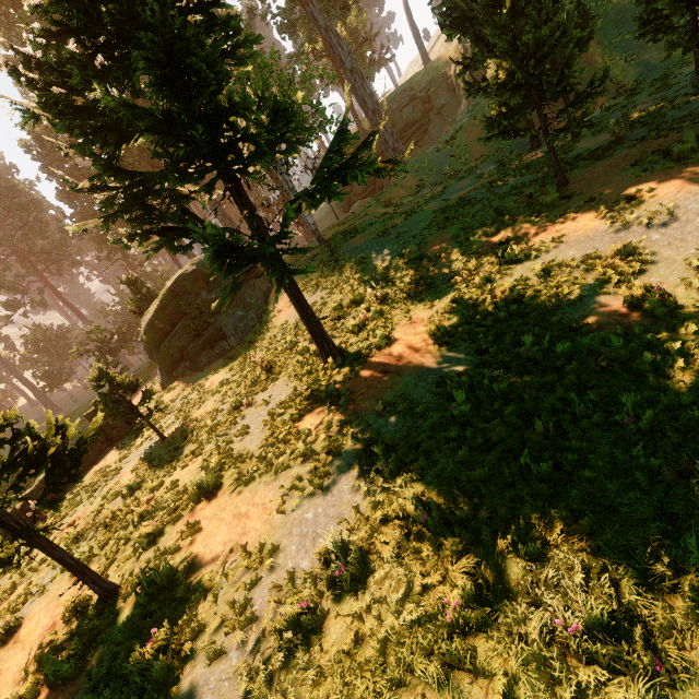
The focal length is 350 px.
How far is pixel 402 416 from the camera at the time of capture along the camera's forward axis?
24.6 feet

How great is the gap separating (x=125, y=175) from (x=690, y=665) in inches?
453

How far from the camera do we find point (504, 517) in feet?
15.6

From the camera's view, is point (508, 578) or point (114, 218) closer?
point (508, 578)

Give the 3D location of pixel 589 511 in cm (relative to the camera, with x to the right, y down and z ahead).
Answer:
(299, 202, 436)

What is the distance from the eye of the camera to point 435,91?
36000 mm

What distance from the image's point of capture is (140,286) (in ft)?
70.6

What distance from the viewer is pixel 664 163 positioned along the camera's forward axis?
951 cm

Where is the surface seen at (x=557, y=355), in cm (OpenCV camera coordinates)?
(417, 12, 700)

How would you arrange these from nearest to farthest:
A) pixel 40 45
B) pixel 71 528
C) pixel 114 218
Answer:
1. pixel 40 45
2. pixel 114 218
3. pixel 71 528

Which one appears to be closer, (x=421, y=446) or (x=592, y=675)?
(x=592, y=675)

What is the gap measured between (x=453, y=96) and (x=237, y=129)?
3795 cm

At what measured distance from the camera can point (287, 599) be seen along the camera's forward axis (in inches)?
180

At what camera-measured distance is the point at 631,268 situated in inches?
315

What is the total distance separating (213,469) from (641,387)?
29.1ft

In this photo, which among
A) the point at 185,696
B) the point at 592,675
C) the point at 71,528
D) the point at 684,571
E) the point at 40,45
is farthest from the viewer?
the point at 71,528

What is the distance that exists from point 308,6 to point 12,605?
36134mm

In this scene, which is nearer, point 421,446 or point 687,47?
point 421,446

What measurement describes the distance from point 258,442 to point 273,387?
2.97 m

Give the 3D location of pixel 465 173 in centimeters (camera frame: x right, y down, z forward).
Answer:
(742, -1125, 2228)

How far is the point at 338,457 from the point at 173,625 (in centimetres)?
362

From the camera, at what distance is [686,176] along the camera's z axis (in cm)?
855

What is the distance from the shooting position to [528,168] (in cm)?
1541
